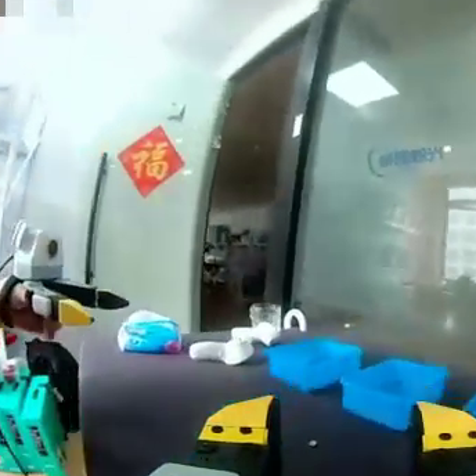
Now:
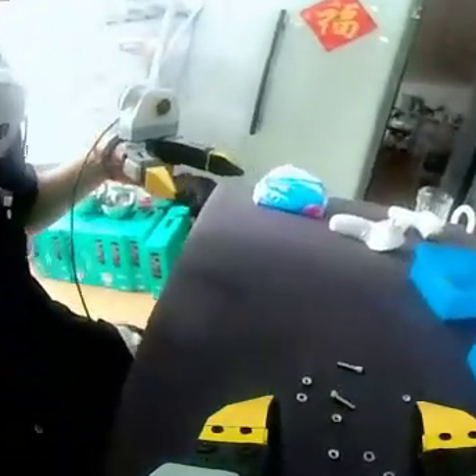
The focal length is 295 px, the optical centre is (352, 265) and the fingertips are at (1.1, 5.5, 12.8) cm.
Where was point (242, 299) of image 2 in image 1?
[152, 428]
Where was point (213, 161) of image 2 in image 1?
[101, 296]
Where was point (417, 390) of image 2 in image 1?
[318, 437]
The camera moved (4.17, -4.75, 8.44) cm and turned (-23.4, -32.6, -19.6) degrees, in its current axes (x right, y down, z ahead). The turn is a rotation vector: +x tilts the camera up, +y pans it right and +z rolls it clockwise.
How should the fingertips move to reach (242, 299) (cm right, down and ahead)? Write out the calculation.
Match in image 1: (152, 428)
Lens distortion: too large to triangulate
Depth: about 32.2 cm
Right of the camera: about -12.7 cm
Down from the camera: about 3.9 cm
From the fingertips = (right, down, depth) - fingertips = (-12.7, 3.9, 32.2) - (1.1, 5.5, 12.8) = (-13.8, -1.6, 19.4) cm
Is that point where the fingertips would close? no
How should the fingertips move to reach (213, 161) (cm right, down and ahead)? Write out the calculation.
Match in image 1: (101, 296)
Lens distortion: too large to triangulate
Depth: about 26.2 cm
Right of the camera: about -14.2 cm
Down from the camera: about -10.7 cm
From the fingertips = (right, down, depth) - fingertips = (-14.2, -10.7, 26.2) - (1.1, 5.5, 12.8) = (-15.3, -16.2, 13.4) cm
Is that point where the fingertips would close? no
